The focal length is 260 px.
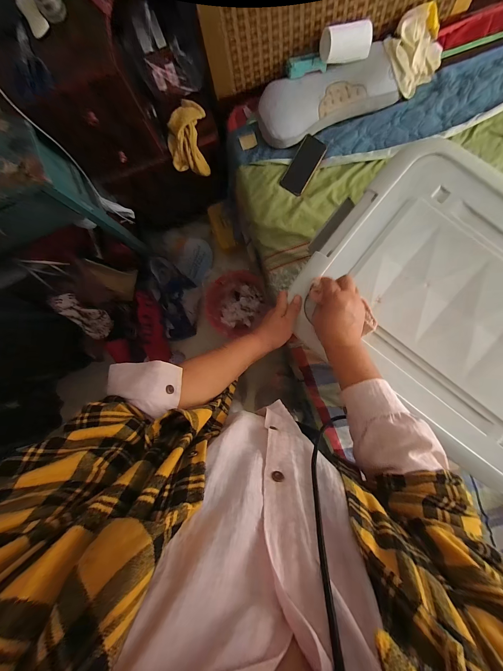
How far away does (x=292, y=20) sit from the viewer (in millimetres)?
673

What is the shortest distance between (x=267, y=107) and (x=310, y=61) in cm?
16.6

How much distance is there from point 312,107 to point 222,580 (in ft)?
3.421

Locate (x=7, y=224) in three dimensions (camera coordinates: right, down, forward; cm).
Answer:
(-66.6, -30.2, 70.3)

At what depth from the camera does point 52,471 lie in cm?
21.3

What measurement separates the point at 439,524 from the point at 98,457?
1.089ft

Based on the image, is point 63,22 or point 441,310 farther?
point 63,22

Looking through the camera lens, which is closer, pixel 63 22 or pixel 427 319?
pixel 427 319

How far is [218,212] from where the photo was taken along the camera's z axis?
1098 millimetres

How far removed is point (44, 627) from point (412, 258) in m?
0.613

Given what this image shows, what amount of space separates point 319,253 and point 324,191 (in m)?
0.448

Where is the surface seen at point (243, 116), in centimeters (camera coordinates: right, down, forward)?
(-2.6, -72.2, 84.9)

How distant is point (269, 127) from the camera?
0.765 m

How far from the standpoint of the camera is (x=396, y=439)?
32.8 centimetres

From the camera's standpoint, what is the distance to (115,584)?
13.0 centimetres

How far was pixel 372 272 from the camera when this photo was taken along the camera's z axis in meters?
0.493

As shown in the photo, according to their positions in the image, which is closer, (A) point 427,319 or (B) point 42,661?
(B) point 42,661

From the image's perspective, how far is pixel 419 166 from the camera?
0.465 meters

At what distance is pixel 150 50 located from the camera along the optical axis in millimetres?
690

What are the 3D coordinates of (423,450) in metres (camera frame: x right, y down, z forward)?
(0.213, 0.143, 0.321)

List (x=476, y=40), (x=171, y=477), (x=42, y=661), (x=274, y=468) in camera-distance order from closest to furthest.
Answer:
(x=42, y=661), (x=171, y=477), (x=274, y=468), (x=476, y=40)

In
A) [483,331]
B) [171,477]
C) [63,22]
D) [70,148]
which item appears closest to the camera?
[171,477]

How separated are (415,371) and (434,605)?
386 mm
